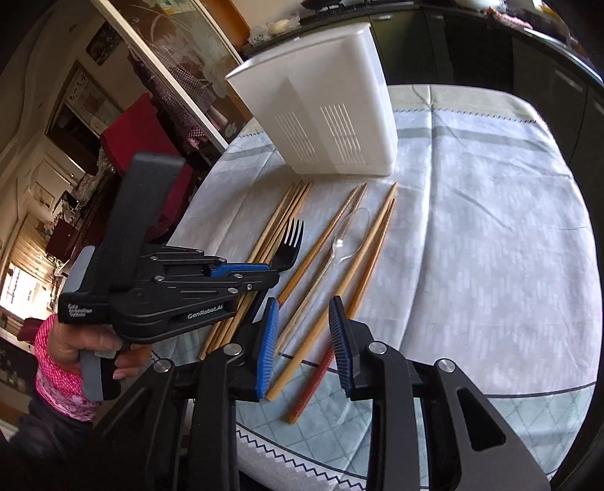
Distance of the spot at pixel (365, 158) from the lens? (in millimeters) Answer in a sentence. From where the picture was taken, the spot at pixel (365, 158) is about 234 millimeters away.
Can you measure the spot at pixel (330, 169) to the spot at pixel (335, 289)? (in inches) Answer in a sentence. The spot at pixel (330, 169) and the spot at pixel (335, 289) sit about 5.8 inches from each other.
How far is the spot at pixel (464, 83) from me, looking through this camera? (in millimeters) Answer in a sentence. The spot at pixel (464, 83) is at a depth of 827 millimeters.
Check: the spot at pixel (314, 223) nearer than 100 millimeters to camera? no
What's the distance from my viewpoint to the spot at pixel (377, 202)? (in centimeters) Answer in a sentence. Measured from the camera, the spot at pixel (377, 202) is 24.2 centimeters away.
